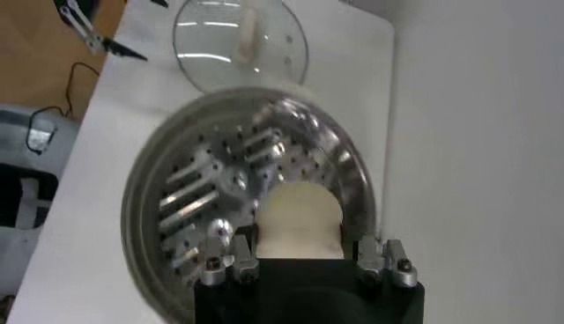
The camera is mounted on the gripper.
Estimate how far from the lens the spot at pixel (524, 225) is. Use cm. Roughly 34.3 cm.
Depth of the spot at pixel (109, 248) from the viewer? Use cm. Roughly 46.2 cm.
Need the camera-distance difference: the spot at pixel (118, 145) minus the spot at pixel (191, 227). Use cm. Roughly 13.0 cm.
Assess if the spot at pixel (132, 99) is at a larger distance from the camera than the spot at pixel (484, 226). (yes/no) Yes.
Report the depth value at the spot at pixel (256, 169). Use cm. Roughly 40.3 cm.
